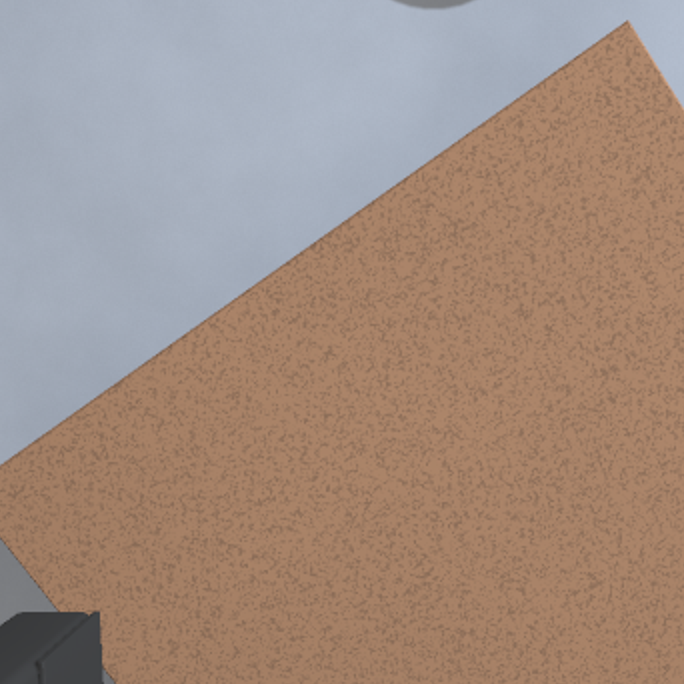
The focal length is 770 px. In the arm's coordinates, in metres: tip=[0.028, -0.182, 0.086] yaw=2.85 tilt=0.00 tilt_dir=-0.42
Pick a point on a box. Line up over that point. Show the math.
Box: pixel (473, 495)
Spot straight below the gripper: (426, 513)
Gap right in the picture ≈ 0.012 m
Gap up in the picture ≈ 0.005 m
Picture right, in the arm's axes = (cos(yaw), sin(yaw)) = (cos(2.85), sin(2.85)) = (-0.958, 0.287)
Picture up, in the arm's axes = (-sin(yaw), cos(yaw)) = (-0.287, -0.958)
Move = gap right × picture right + gap up × picture up = 0.012 × (-0.958, 0.287) + 0.005 × (-0.287, -0.958) = (-0.013, -0.001) m
Goal = tip + move = (0.028, -0.182) + (-0.013, -0.001) = (0.015, -0.183) m
Length of the move = √((-0.013)² + (-0.001)²) = 0.013 m
Lined up before moving (within 0.02 m)? 0.013 < 0.02, so yes
